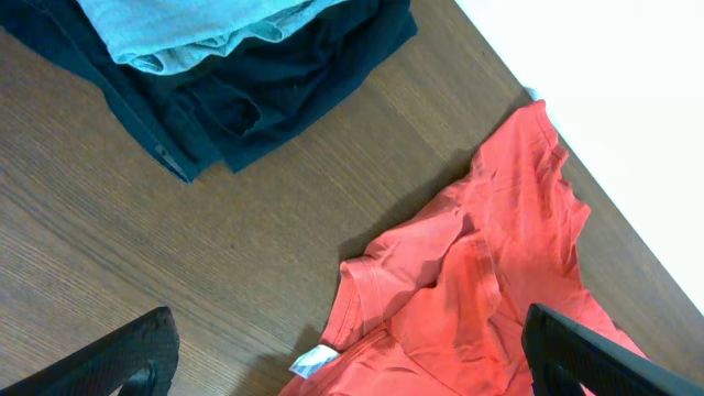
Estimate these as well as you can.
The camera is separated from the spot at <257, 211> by 30.7 cm.
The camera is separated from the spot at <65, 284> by 25.3 cm.
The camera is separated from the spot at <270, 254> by 31.0 cm.
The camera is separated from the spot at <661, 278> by 53.8 cm.
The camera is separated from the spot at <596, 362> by 6.8 cm.
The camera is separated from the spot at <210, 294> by 29.1 cm.
